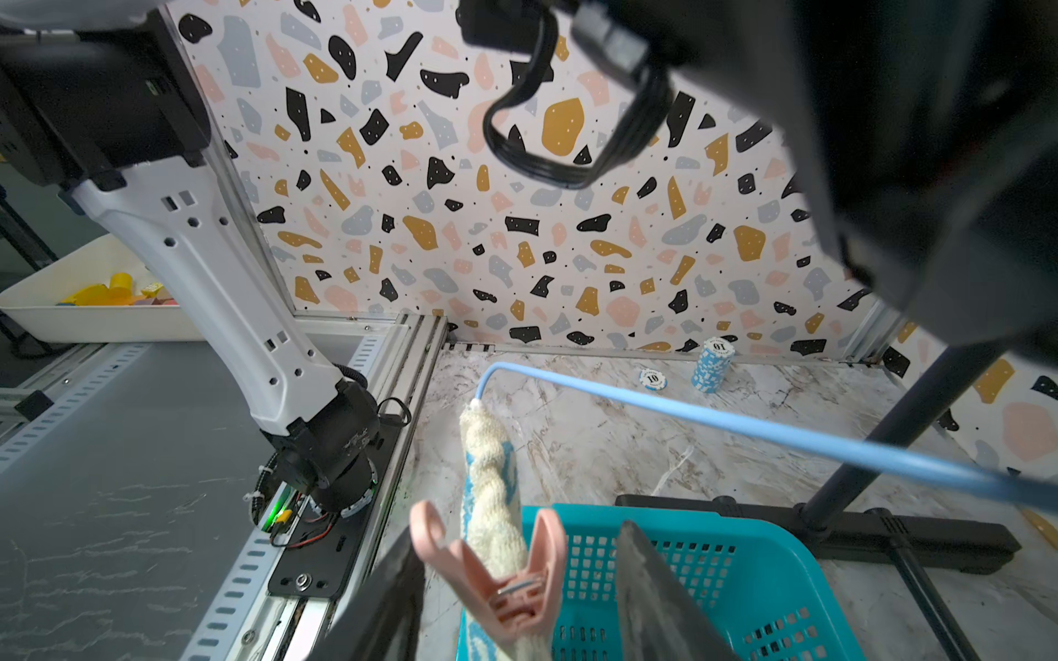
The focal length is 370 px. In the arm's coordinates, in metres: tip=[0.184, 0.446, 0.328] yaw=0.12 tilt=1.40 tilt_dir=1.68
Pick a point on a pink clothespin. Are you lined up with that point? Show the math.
Pink clothespin: pixel (498, 584)
Where the gripper would land if it went straight down: (520, 574)
Gap right in the image ≈ -0.006 m
Gap up in the image ≈ -0.003 m
Image right, in the arm's axes = (cos(yaw), sin(yaw)) = (cos(0.12), sin(0.12)) = (0.993, 0.120)
Image up, in the arm's axes = (-sin(yaw), cos(yaw)) = (-0.120, 0.993)
Move = gap right * image right + gap up * image up = -0.006 * (0.993, 0.120) + (-0.003) * (-0.120, 0.993) = (-0.006, -0.004) m
New position = tip + move = (0.184, 0.446) + (-0.006, -0.004) = (0.178, 0.442) m
Length of the move = sqrt((-0.006)^2 + (-0.004)^2) = 0.007 m
Lined up (within 0.02 m)? 0.007 < 0.02, so yes
